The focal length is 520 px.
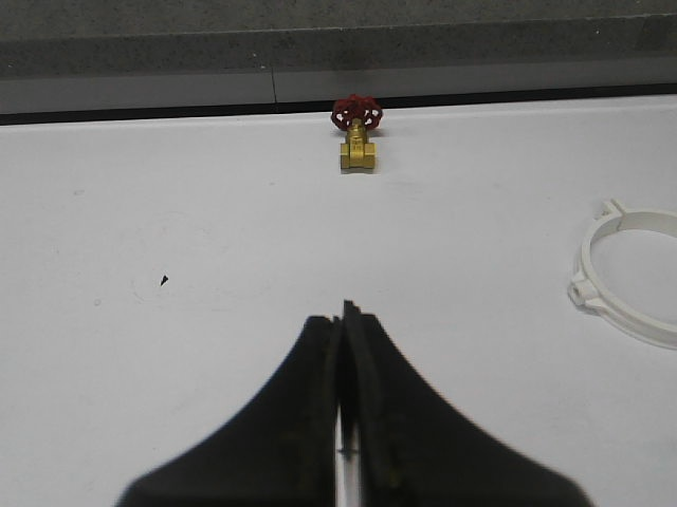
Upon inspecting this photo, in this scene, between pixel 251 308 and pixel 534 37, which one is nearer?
pixel 251 308

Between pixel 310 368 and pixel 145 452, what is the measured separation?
0.283 m

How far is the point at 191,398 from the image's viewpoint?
351mm

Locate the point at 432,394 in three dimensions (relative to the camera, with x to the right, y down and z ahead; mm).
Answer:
(15, 27, 85)

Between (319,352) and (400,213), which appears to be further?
(400,213)

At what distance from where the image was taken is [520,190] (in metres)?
0.479

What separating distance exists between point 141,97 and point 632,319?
0.505 m

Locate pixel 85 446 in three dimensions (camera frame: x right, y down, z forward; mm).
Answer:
(-161, 137, 331)

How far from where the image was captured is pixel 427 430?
0.236ft

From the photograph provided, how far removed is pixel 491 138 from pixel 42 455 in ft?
1.516

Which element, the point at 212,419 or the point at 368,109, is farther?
the point at 368,109

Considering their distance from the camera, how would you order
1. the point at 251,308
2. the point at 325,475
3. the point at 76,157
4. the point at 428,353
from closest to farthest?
the point at 325,475 → the point at 428,353 → the point at 251,308 → the point at 76,157

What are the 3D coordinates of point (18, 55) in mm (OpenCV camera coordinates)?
(-314, -171, 511)

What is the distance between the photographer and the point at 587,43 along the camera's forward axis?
0.522 metres

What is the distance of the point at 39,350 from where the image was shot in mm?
380

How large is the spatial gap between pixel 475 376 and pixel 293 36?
13.90 inches

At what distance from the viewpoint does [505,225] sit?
45.0 cm

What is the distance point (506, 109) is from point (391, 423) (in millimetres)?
546

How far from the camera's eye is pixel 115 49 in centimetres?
50.9

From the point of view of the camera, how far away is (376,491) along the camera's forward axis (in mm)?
62

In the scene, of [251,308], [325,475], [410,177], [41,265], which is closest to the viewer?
[325,475]

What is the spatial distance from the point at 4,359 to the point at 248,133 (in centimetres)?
30.0

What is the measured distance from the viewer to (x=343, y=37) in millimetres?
508
